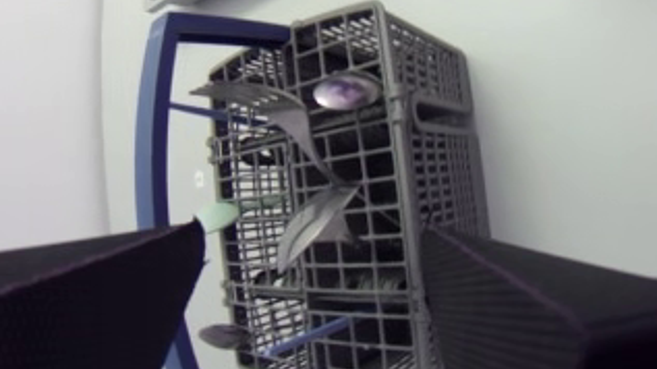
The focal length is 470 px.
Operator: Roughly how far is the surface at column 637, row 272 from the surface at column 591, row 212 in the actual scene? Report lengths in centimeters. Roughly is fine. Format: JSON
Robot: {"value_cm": 5}
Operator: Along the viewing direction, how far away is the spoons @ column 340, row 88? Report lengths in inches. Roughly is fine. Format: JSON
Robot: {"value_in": 9}
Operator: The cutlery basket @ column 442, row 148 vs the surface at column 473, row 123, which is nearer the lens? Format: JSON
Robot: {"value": "cutlery basket @ column 442, row 148"}
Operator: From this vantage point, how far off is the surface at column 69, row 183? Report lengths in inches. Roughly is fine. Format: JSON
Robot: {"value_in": 26}
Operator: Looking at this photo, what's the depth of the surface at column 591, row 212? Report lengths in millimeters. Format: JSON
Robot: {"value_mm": 275}
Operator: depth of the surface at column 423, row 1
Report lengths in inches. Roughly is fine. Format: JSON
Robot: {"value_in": 14}
